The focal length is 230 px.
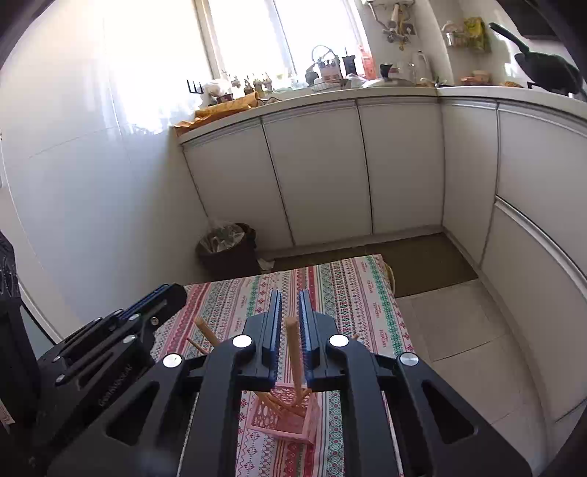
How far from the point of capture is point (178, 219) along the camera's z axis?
0.847 metres

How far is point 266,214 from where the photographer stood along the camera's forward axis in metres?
1.053

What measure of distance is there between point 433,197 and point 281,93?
1080 mm

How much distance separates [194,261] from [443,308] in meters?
1.034

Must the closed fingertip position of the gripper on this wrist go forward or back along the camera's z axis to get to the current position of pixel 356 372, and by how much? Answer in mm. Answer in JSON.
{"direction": "back", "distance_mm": 71}

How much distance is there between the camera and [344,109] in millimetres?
773

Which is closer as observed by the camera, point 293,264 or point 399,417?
point 399,417

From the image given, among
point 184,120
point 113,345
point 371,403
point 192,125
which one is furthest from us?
point 184,120

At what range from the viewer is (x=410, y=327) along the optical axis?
678mm

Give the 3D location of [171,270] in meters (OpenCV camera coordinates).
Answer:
(-0.446, 0.102, 0.760)

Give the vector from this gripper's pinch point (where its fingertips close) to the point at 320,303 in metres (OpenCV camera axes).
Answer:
(0.066, 0.099, 0.364)

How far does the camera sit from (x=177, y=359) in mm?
61

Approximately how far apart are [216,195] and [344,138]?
2.067ft

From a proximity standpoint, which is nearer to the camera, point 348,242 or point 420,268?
point 420,268

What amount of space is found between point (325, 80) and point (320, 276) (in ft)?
3.895

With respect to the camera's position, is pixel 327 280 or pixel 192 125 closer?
pixel 327 280

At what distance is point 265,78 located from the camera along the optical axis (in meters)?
1.184

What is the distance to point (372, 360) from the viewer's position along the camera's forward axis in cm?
6.6

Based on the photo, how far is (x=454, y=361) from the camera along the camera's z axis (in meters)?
0.504

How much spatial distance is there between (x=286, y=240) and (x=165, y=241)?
0.582 meters

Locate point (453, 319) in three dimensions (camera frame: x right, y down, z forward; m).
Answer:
(0.592, 0.278, 0.631)

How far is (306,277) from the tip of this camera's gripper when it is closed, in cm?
44.6

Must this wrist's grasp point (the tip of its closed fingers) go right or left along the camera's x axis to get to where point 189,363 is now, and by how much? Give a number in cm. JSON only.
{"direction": "left", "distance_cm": 3.6}

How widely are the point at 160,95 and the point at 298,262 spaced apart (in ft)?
3.458

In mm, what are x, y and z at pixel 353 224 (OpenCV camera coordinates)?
(302, -90, 1046)

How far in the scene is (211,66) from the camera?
1.162 m

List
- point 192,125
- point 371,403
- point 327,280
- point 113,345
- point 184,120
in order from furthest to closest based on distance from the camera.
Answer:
1. point 184,120
2. point 192,125
3. point 327,280
4. point 113,345
5. point 371,403
